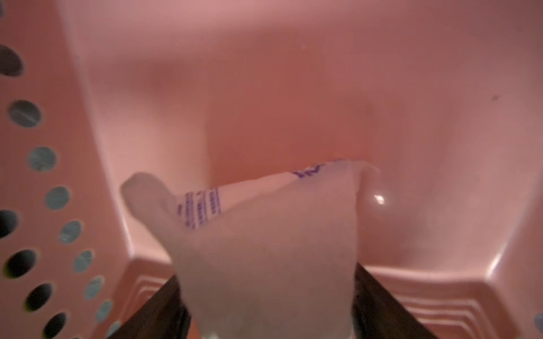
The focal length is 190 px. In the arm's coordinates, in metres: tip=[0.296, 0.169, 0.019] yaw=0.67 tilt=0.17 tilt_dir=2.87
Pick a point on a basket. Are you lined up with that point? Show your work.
Basket: pixel (411, 117)
Spot straight below the gripper: (270, 261)
Error right in the image: about 0.054 m
Error up in the image: about 0.072 m
Image right, in the arm's axes = (cos(yaw), sin(yaw)) = (cos(0.67), sin(0.67)) = (0.784, 0.621)
Image up, in the arm's axes = (-sin(yaw), cos(yaw)) = (-0.621, 0.784)
Move = error right * image right + error up * image up = 0.054 * (0.784, 0.621) + 0.072 * (-0.621, 0.784) = (-0.002, 0.090) m
Goal = tip + move = (0.296, 0.169) + (-0.002, 0.090) = (0.294, 0.259) m
Length of the move = sqrt((-0.002)^2 + 0.090^2) = 0.090 m
Lined up (within 0.02 m)? 0.090 >= 0.02, so no
